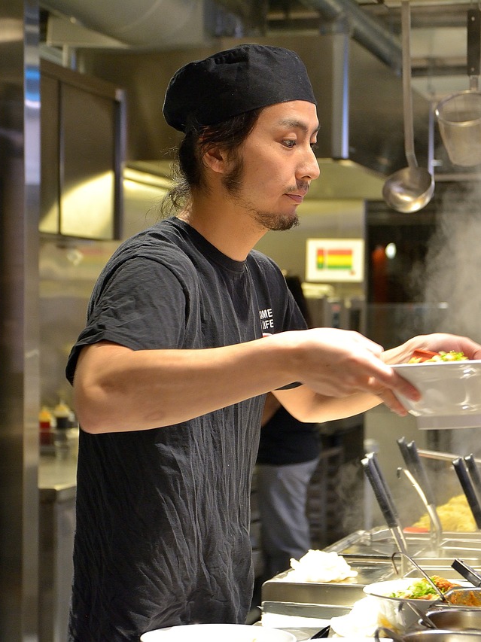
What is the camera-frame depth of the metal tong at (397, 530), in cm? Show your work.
Edge pixels: (367, 454), (440, 598)
Physical size parallel to the image plane ≈ 35.0 cm
Apparent size = √((440 − 367)² + (598 − 454)²) = 161 px
Focal length ≈ 1000 px
Depth = focal length × physical size / apparent size = 1000 × 35.0 / 161 = 217.4 cm
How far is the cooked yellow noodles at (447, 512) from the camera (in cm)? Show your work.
Edge pixels: (410, 530), (469, 506)
Physical size parallel to the image plane ≈ 19.4 cm
Apparent size = √((469 − 410)² + (530 − 506)²) = 64 px
Depth = focal length × physical size / apparent size = 1000 × 19.4 / 64 = 303.1 cm
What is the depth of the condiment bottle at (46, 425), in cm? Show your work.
Edge pixels: (46, 406), (47, 445)
Physical size parallel to the image plane ≈ 17.8 cm
Apparent size = √((47 − 46)² + (445 − 406)²) = 39 px
Depth = focal length × physical size / apparent size = 1000 × 17.8 / 39 = 456.4 cm
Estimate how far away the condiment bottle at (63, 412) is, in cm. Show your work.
Edge pixels: (61, 399), (66, 429)
Physical size parallel to the image plane ≈ 14.0 cm
Apparent size = √((66 − 61)² + (429 − 399)²) = 30 px
Depth = focal length × physical size / apparent size = 1000 × 14.0 / 30 = 466.7 cm
